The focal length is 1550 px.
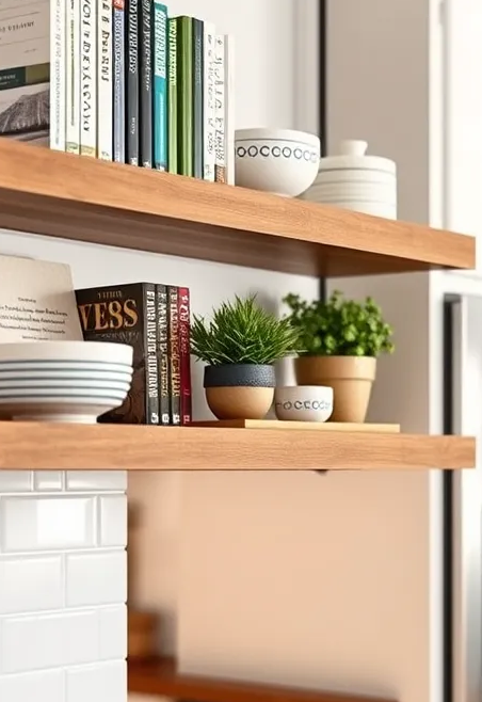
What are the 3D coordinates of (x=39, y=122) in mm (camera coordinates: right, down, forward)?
(-261, -297, 2022)

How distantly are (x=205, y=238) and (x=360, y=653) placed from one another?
107 cm

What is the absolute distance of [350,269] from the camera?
284 cm

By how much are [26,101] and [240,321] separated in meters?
0.54

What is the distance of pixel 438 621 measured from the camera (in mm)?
2994

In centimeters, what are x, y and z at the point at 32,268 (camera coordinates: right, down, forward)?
(-31, -12, 228)

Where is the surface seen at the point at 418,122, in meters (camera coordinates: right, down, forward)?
(0.34, -0.44, 3.00)

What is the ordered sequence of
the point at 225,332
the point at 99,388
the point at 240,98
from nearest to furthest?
the point at 99,388, the point at 225,332, the point at 240,98

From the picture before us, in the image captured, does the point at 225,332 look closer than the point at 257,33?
Yes

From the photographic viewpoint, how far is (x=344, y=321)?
2.75 m

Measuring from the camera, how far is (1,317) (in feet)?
7.18

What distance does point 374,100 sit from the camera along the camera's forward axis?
3066 millimetres

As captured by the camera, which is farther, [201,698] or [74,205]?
[201,698]

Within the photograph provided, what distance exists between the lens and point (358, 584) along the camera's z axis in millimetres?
3089

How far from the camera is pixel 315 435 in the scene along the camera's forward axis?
2.38 metres

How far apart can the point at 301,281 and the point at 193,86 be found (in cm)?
77

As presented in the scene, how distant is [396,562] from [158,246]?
876 mm

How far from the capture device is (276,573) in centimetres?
324

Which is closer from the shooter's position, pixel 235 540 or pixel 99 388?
pixel 99 388

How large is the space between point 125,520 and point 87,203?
0.72 metres

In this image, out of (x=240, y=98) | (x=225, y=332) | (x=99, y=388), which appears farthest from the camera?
(x=240, y=98)

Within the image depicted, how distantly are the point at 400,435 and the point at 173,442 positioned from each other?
592 millimetres

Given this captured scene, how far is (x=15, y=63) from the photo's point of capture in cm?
205
